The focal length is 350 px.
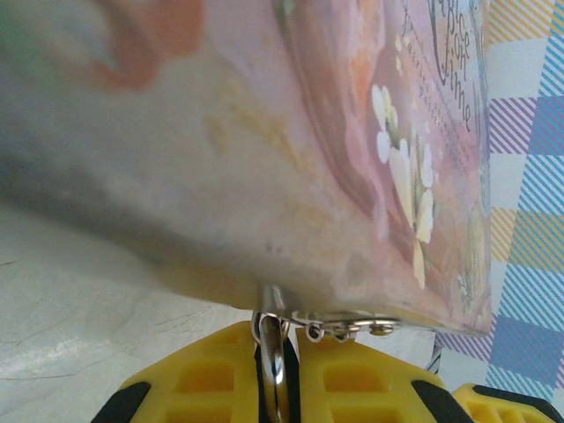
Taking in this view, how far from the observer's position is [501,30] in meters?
0.552

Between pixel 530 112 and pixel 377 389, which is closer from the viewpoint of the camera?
pixel 377 389

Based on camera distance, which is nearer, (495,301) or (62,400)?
(62,400)

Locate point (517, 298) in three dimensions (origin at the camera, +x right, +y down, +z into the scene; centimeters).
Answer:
(38.7, 13.8, 55.0)

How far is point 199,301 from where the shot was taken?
0.575ft

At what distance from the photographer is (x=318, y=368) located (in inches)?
2.64

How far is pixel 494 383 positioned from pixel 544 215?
0.291 m

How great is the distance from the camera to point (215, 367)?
0.229ft

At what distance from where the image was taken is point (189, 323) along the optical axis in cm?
17.2

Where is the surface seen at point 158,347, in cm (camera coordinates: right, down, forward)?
(-5.5, 6.3, 16.0)

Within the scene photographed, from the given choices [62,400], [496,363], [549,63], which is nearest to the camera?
[62,400]

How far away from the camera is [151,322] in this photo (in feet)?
0.509

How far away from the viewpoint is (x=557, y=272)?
51.8 centimetres

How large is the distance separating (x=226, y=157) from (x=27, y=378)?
0.451 ft

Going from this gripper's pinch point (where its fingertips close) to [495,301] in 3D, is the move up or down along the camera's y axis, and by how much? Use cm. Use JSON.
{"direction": "down", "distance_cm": 11.3}

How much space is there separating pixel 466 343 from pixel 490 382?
0.069 meters

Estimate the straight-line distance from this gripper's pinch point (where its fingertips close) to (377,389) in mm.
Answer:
34

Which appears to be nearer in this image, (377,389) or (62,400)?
(377,389)

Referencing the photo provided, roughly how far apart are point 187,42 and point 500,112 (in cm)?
66.2

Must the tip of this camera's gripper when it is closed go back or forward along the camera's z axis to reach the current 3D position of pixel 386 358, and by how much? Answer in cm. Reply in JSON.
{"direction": "back", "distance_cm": 2.3}

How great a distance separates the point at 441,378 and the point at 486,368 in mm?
80

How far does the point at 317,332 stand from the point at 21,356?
108mm

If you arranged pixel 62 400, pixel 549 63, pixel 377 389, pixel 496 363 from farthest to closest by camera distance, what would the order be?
pixel 496 363, pixel 549 63, pixel 62 400, pixel 377 389

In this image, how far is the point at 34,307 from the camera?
4.69 inches

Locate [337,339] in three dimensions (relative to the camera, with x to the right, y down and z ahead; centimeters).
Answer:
(1.4, 2.9, 7.8)

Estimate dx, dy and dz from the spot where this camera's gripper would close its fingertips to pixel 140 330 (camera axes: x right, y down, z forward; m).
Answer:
(-0.061, 0.017, 0.059)

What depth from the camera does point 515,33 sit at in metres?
0.541
